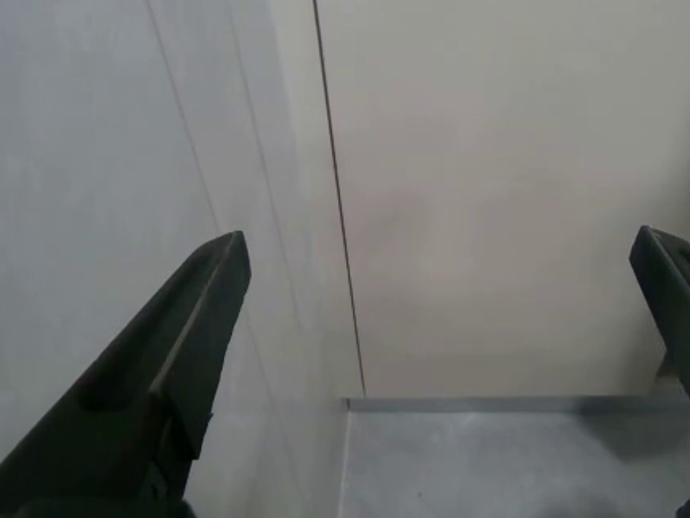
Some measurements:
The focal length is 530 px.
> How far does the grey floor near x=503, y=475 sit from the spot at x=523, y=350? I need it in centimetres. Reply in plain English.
Going straight from the spot at x=523, y=350 to the grey floor near x=503, y=475 covers 17.9 centimeters.
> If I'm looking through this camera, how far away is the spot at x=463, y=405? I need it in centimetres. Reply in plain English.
The camera sees the spot at x=463, y=405 at a depth of 79.1 centimeters.
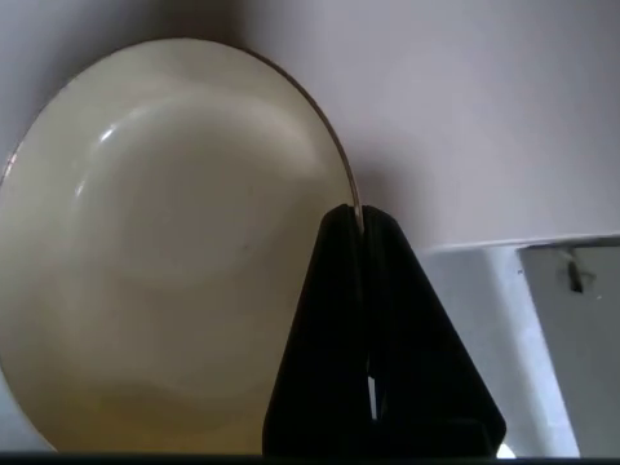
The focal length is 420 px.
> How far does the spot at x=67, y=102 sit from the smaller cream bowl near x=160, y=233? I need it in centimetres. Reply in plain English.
Going straight from the smaller cream bowl near x=160, y=233 to the spot at x=67, y=102 covers 6.3 centimeters.
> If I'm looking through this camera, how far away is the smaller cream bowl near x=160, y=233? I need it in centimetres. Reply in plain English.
The camera sees the smaller cream bowl near x=160, y=233 at a depth of 18.1 centimeters.
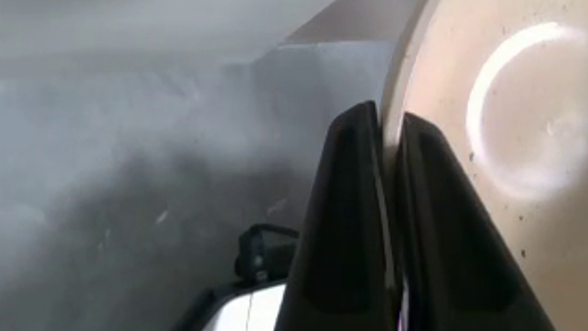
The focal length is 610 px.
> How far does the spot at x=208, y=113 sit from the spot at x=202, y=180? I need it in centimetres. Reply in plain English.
Going straight from the spot at x=202, y=180 to the spot at x=208, y=113 covers 8.3 centimeters.
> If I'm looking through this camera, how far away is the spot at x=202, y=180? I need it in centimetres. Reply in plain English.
The camera sees the spot at x=202, y=180 at a depth of 75.6 centimeters.
